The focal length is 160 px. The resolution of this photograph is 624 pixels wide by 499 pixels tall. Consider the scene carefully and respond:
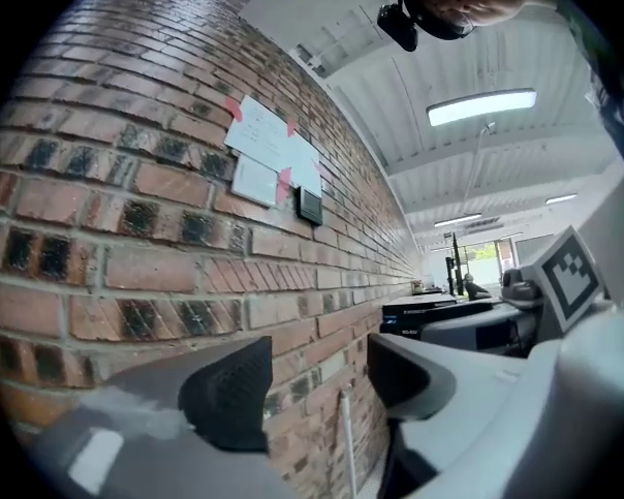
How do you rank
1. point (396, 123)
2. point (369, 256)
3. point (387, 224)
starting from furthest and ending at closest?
point (396, 123)
point (387, 224)
point (369, 256)

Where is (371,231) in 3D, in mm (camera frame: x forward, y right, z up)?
(790, 313, 95)

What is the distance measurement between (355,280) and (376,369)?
486mm

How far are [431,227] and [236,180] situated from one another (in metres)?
4.755

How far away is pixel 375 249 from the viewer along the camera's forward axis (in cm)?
78.9

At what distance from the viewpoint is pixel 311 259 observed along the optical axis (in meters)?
0.369

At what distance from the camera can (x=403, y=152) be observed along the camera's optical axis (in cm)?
175.7

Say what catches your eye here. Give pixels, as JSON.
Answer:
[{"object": "white handle", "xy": [349, 456]}]

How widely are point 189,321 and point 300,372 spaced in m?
0.236

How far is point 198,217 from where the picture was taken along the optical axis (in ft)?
0.648

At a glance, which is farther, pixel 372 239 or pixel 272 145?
pixel 372 239

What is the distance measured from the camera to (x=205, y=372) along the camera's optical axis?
41 millimetres

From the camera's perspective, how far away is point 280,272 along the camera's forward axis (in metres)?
0.293

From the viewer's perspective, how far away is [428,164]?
166.2 cm

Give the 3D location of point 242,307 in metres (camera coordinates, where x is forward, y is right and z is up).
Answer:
(0.221, -0.108, -0.088)

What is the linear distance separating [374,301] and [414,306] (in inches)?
8.34

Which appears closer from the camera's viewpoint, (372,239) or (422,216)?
(372,239)

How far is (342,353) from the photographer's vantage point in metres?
0.393
